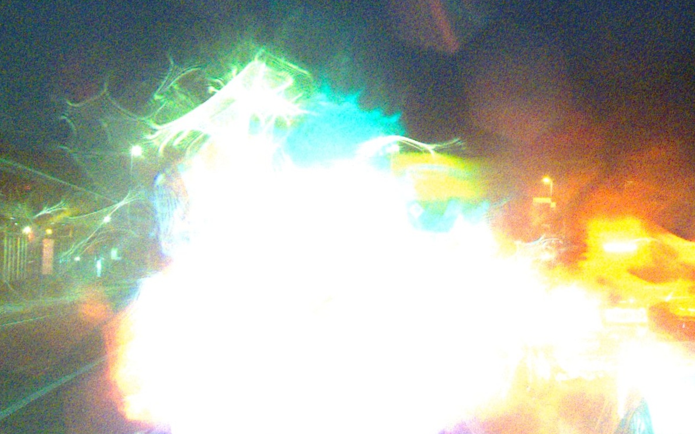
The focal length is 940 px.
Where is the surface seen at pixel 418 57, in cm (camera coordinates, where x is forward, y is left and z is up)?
(4942, -371, 792)

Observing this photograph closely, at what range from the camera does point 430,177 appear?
50.0 metres

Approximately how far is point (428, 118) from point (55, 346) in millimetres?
35579

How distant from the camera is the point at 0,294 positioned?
26.6 metres

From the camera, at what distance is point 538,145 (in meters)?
49.1

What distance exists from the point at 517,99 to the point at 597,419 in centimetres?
4105

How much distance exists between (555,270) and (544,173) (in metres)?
38.9

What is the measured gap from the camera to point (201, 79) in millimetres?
23254

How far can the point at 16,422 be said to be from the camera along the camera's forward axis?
351 inches

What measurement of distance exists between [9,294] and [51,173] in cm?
2479

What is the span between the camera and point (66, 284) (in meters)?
35.4

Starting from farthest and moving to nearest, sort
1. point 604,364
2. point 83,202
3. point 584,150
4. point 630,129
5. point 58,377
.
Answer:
point 83,202 → point 584,150 → point 630,129 → point 58,377 → point 604,364

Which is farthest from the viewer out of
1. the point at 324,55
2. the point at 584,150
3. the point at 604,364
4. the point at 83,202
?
the point at 83,202

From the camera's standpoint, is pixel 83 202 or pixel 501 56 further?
pixel 83 202

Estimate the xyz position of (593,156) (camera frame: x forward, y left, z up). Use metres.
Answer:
(47.26, -12.38, 2.87)

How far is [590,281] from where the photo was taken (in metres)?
9.79

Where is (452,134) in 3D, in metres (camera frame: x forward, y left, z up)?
(50.09, -5.58, 4.19)

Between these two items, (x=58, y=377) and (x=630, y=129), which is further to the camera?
(x=630, y=129)

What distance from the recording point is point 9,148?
4297cm

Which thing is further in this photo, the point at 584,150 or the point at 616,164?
the point at 584,150

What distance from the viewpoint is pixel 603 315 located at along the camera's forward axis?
9.73 m

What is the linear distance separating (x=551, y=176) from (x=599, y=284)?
36.2 metres

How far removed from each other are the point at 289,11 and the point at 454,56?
147ft
